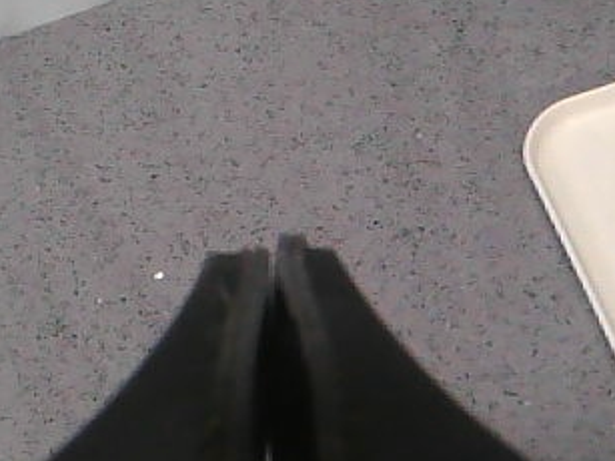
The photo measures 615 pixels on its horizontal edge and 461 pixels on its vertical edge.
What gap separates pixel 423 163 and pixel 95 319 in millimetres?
196

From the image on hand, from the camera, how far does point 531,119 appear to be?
0.53 meters

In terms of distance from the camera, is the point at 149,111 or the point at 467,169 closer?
the point at 467,169

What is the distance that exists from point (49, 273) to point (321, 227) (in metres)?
0.16

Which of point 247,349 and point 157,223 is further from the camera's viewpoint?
point 157,223

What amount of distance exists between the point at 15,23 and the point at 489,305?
378 millimetres

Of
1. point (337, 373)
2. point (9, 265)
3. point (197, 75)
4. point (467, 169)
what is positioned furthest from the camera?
point (197, 75)

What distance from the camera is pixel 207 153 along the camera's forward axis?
1.884 ft

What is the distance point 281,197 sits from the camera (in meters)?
0.55

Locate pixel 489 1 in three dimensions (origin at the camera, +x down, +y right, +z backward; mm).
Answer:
(-136, 109, -578)

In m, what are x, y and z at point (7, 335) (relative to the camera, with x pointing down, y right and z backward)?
(0.057, -0.164, -0.545)

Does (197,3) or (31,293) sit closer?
(31,293)

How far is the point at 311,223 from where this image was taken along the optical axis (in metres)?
0.53

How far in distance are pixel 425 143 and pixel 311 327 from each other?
17.77 inches

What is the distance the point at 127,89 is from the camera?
614 mm

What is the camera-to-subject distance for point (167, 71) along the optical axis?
24.17 inches

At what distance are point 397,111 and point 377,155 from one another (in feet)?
0.10

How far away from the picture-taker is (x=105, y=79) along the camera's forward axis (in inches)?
24.51

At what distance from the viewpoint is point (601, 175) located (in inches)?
19.79

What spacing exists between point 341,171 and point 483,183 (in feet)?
0.26

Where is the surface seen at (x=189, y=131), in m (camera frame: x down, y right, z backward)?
(-0.059, -0.071, -0.585)

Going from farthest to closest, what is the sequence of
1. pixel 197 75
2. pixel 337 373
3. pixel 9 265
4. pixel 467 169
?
pixel 197 75 → pixel 9 265 → pixel 467 169 → pixel 337 373

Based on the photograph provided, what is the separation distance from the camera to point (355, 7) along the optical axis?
1.973 ft
